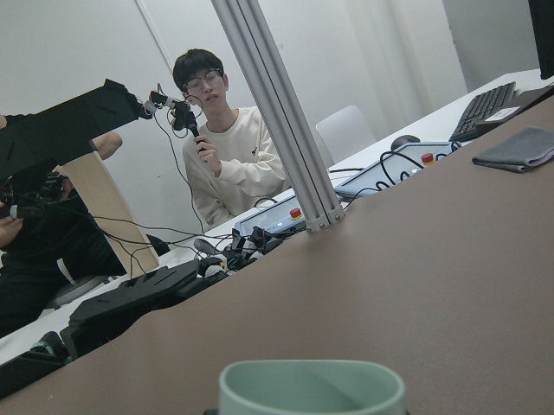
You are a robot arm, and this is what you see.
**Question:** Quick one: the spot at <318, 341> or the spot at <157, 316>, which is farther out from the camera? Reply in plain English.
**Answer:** It would be the spot at <157, 316>.

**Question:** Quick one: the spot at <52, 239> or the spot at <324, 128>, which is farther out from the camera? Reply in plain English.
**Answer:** It would be the spot at <324, 128>.

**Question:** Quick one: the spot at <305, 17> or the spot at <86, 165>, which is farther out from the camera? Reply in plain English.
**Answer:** It would be the spot at <305, 17>.

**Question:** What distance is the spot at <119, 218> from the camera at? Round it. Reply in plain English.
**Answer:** About 121 cm.

